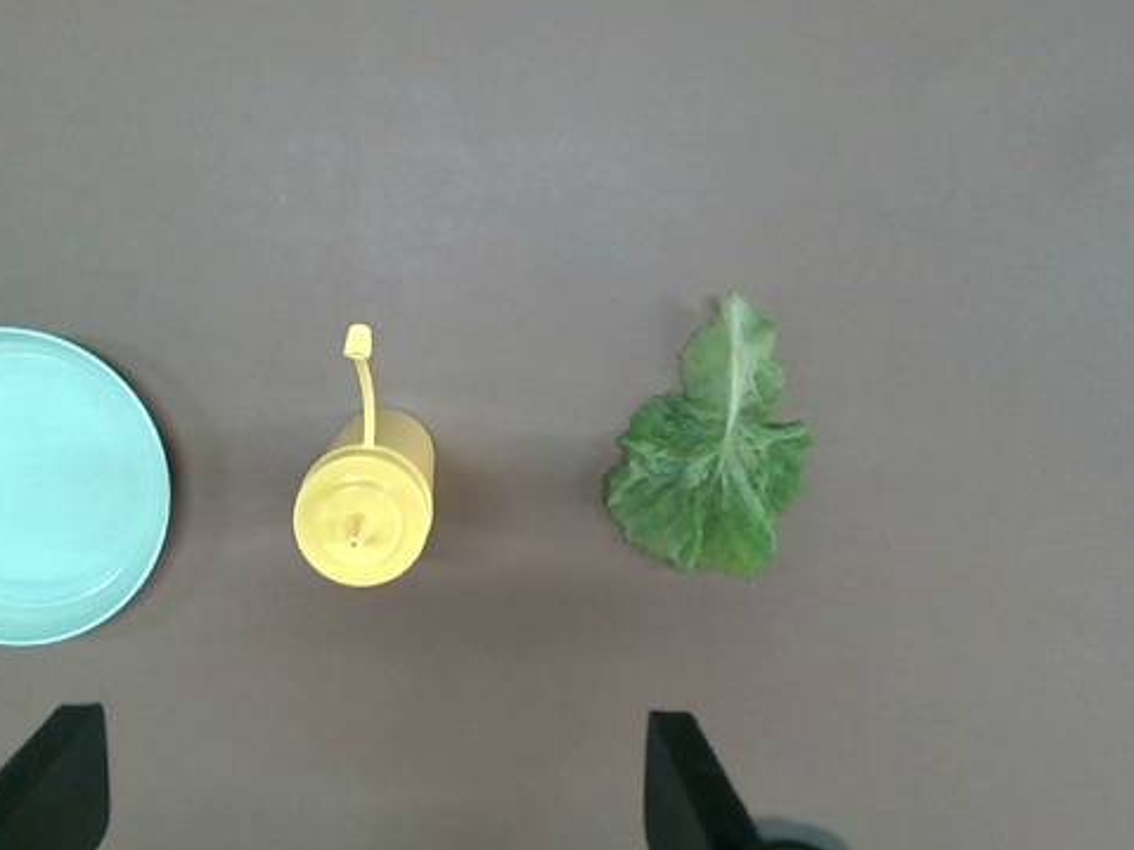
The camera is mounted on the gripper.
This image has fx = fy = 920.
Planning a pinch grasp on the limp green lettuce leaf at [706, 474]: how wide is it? 10.5 cm
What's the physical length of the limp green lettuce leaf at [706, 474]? 14.7 cm
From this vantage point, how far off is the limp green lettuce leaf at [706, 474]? 55.6 cm
